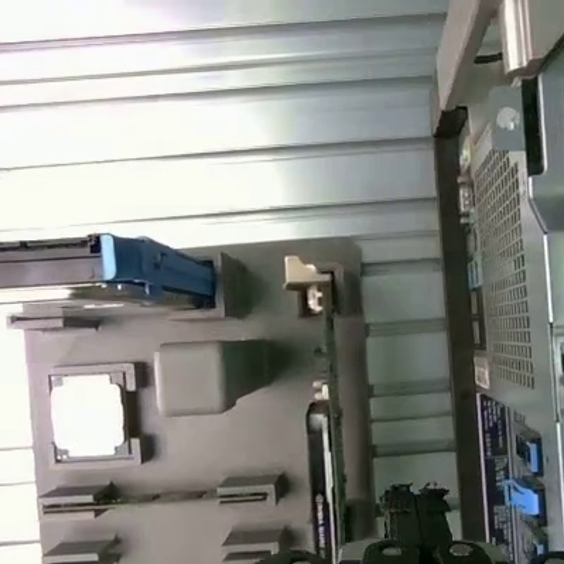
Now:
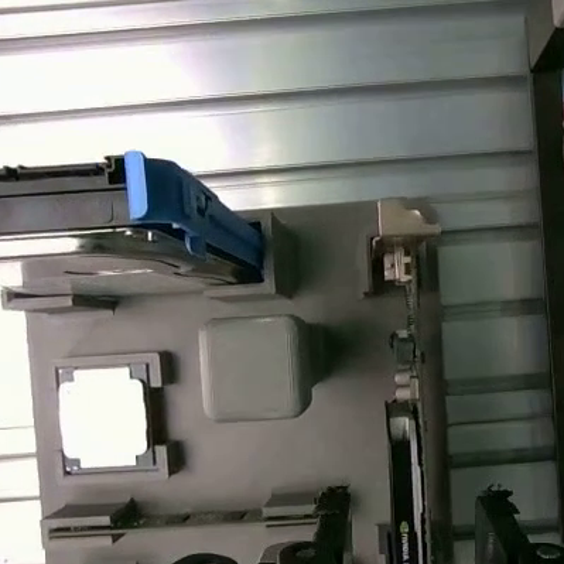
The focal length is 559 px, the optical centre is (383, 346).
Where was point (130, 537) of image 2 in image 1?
[110, 513]
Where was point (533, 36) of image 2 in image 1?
[434, 109]
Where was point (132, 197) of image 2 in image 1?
[105, 265]
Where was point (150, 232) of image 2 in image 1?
[119, 285]
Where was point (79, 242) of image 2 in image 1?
[69, 292]
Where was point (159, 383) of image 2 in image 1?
[133, 388]
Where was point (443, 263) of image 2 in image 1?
[367, 290]
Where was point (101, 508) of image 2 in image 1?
[85, 489]
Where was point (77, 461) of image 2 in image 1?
[66, 451]
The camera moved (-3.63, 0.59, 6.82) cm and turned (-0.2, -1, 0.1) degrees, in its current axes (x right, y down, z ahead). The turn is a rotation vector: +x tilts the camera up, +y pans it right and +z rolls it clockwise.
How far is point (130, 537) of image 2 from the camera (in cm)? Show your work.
Same point in image 1: (110, 513)
Lens distortion: small
Without the rotation = (110, 513) rotated by (0.2, 1, -0.1) degrees = (123, 510)
Parallax in y = 510 - 537 = -27 px
Pixels from centre = 510 - 346 = 164 px
Depth = (focal length · move down - pixels from centre · move ahead) / parallax = (559 · 0.59 - 164 · 6.82) / (-27) = (329.81 - 1118.48) / (-27) = -788.67 / (-27) = 29.2 cm
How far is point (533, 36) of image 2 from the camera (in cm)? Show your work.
Same point in image 1: (434, 109)
Lens distortion: small
Without the rotation = (434, 109) rotated by (0.2, 1, -0.1) degrees = (444, 106)
Parallax in x = 444 - 533 = -89 px
Pixels from centre = 444 - 383 = 61 px
Depth = (focal length · move right - pixels from centre · move ahead) / parallax = (559 · (-3.63) - 61 · 6.82) / (-89) = (-2029.17 - 416.02) / (-89) = -2445.19 / (-89) = 27.5 cm
